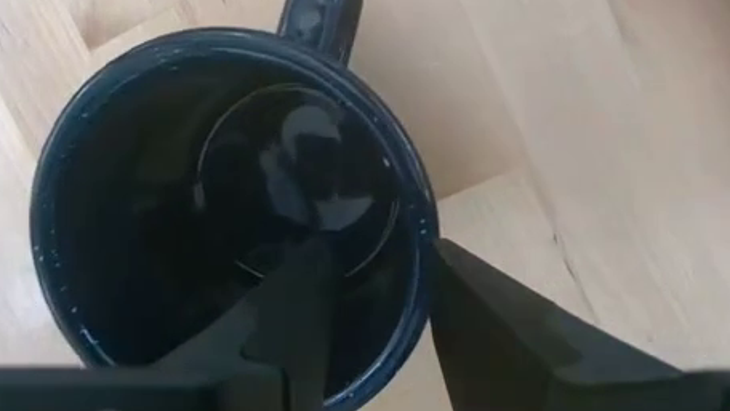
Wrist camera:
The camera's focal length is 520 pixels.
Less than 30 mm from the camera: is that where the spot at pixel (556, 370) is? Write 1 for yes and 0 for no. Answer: 0
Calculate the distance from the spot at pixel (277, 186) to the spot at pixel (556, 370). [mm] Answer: 105
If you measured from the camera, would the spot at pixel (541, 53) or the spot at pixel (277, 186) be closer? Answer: spot at pixel (277, 186)
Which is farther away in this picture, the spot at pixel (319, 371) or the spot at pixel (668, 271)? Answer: spot at pixel (668, 271)
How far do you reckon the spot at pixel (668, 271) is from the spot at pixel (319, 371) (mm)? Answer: 160
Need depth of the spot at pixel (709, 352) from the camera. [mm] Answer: 202
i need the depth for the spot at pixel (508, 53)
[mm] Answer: 190
